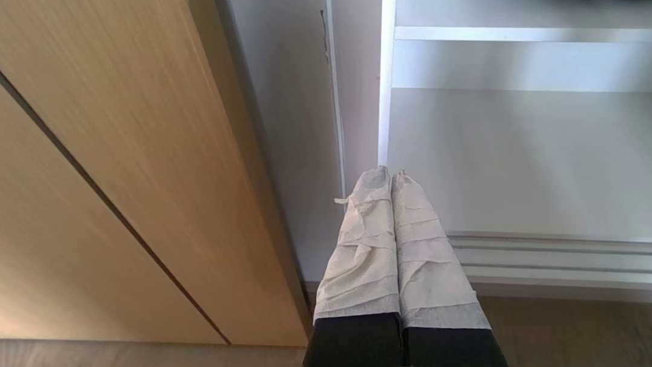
Query: Check which of point (76, 57) and point (78, 222) is farther from the camera.
(A) point (76, 57) (B) point (78, 222)
Result: B
Query: Could you work out the distance between point (78, 222) and point (492, 147)?
(A) 0.516 m (B) 0.803 m
Result: B
Query: Would point (492, 147) be more than 2 m from the camera in this shot?
(A) No (B) Yes
Result: A
